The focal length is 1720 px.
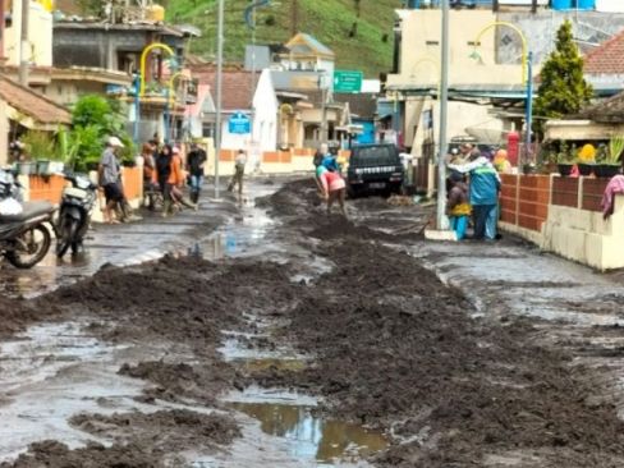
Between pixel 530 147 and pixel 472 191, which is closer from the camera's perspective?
pixel 472 191

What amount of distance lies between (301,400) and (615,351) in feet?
11.5

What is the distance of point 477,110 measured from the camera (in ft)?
256

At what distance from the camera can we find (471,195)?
31.7 metres

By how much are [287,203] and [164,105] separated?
2093 centimetres

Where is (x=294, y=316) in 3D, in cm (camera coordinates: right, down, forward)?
(-17, 81, 1697)

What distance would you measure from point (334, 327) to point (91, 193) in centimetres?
986

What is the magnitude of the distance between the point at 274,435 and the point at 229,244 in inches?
752

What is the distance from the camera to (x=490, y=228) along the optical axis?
107 ft

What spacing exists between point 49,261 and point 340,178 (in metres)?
21.4

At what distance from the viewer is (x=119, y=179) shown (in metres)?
32.8

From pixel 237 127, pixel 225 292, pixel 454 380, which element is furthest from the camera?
pixel 237 127

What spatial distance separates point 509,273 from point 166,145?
20.3 metres

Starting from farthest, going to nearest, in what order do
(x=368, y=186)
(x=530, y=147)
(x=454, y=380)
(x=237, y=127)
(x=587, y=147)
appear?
1. (x=237, y=127)
2. (x=368, y=186)
3. (x=530, y=147)
4. (x=587, y=147)
5. (x=454, y=380)

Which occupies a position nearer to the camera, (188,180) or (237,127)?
(188,180)

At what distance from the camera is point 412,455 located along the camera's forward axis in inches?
366

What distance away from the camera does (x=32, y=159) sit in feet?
105

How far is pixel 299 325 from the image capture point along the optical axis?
16.1m

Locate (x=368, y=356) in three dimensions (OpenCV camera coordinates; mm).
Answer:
(452, 970, 13661)

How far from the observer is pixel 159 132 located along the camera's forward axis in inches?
2625

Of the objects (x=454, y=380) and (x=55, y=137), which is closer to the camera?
(x=454, y=380)

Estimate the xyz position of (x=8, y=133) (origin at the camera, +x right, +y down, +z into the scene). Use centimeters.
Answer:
(-718, -237, 4071)

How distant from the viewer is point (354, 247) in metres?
28.6
